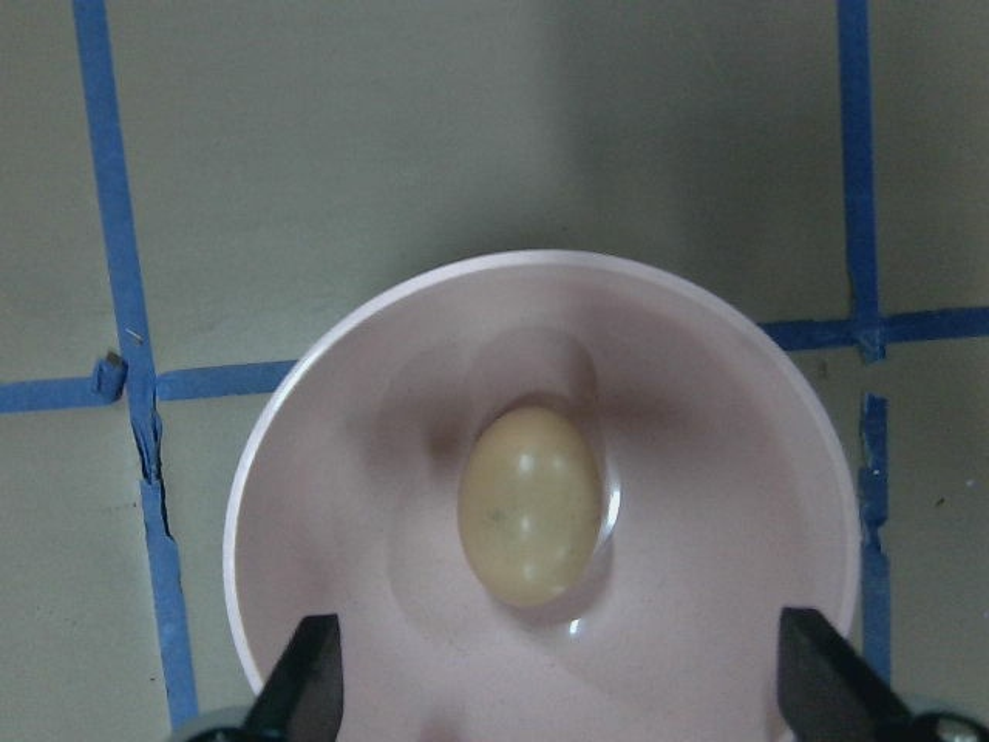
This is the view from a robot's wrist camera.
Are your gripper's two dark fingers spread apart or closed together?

Spread apart

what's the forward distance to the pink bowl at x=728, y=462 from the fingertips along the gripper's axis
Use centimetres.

5.0

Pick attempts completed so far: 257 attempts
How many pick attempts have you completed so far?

257 attempts

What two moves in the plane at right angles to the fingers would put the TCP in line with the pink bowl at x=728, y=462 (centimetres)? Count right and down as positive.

(5.4, -2.6)

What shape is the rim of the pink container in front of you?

The rim is round.

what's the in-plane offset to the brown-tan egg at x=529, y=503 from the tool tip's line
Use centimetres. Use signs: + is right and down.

(-0.4, -1.7)

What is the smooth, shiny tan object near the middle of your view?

It looks like an egg.

